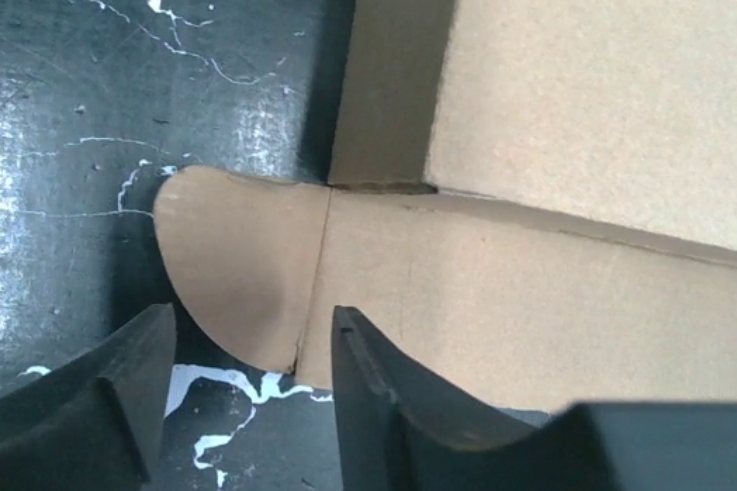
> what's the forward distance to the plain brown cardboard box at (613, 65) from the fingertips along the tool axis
2.3 cm
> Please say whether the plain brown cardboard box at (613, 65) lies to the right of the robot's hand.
yes
